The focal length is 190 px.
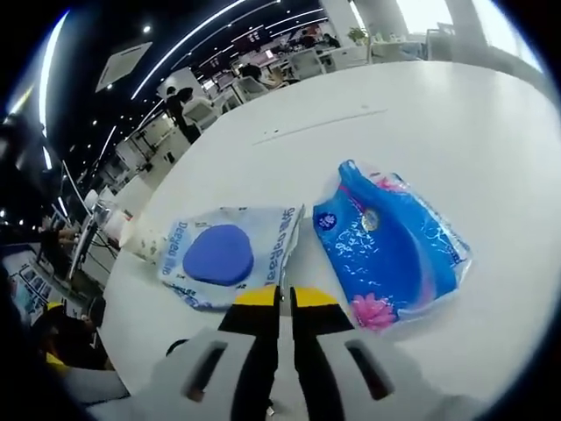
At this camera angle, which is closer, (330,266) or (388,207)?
(388,207)

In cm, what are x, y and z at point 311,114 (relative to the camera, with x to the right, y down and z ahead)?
(6.3, -20.9, 38.2)

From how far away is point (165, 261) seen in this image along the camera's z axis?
22.3 centimetres

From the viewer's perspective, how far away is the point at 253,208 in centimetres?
21.4

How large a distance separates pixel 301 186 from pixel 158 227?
34.5cm

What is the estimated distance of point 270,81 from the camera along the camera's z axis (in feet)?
6.214

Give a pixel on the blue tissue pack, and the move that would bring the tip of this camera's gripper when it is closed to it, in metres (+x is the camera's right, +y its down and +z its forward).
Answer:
(392,242), offset (0.061, -0.031, -0.021)

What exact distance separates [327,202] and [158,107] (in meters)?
6.253

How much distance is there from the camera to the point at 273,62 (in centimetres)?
237.5

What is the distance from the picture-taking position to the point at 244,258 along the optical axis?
0.176 m

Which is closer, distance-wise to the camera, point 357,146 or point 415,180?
point 415,180

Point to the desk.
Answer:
[456,114]

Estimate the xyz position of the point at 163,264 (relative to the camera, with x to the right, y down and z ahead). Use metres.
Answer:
(-0.177, 0.086, 0.221)

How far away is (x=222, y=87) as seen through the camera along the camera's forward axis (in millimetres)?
2862

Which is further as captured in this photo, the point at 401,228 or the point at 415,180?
the point at 415,180

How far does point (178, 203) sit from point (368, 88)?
0.562m

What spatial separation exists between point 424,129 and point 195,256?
373 millimetres

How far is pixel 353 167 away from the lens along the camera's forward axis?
143 mm

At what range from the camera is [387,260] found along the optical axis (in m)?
0.105
